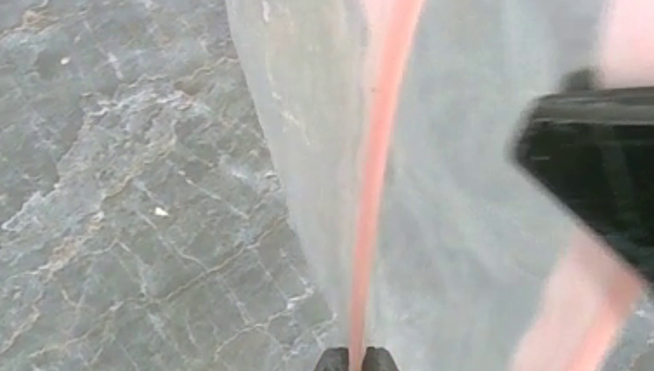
Estimate depth: point column 339, row 279. In inches, please.
Answer: 13.5
Tell me if point column 439, row 279 is farther away than point column 91, row 293.
Answer: yes
Which of these two is further from the camera: point column 585, row 134, point column 273, row 19?
Answer: point column 273, row 19
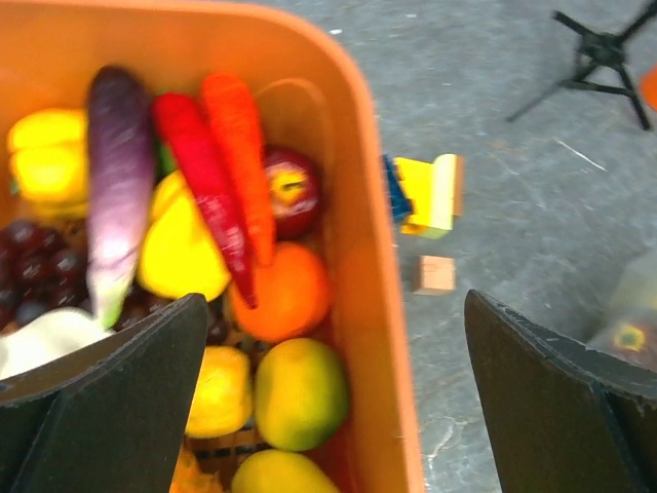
Estimate depth: point column 410, row 252. In inches, please.
Answer: 16.8
Tell me if point column 635, row 117 is farther away than point column 161, row 458.
Answer: yes
Which of these two is further from the camera: point column 43, row 331, point column 153, row 427?
Answer: point column 43, row 331
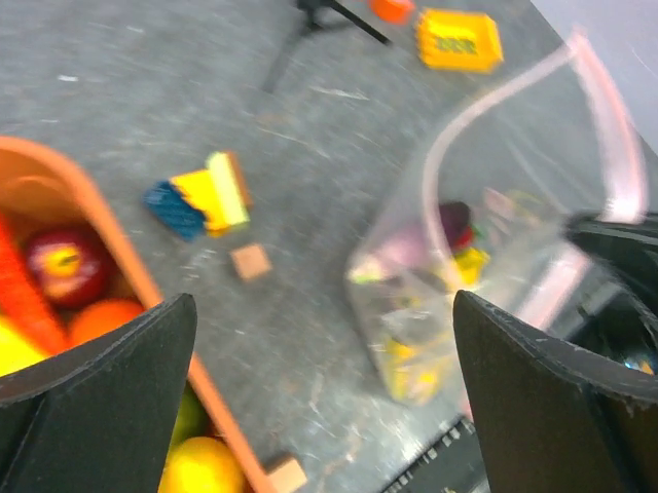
Estimate depth: point column 4, row 203. In inches, please.
Answer: 13.6
Tell me if point column 564, row 380 is farther away than point column 649, row 169.
Answer: no
Which of these two is further from the camera: point column 87, row 250, point column 7, row 429?
Answer: point column 87, row 250
